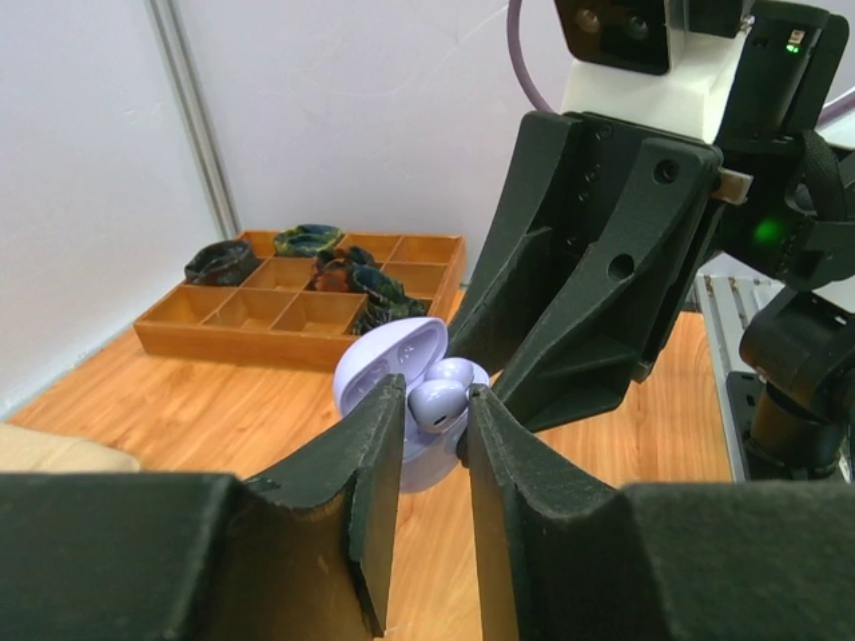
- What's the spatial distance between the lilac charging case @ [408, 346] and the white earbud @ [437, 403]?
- Approximately 2.5 cm.
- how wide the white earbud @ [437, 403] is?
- 1.7 cm wide.
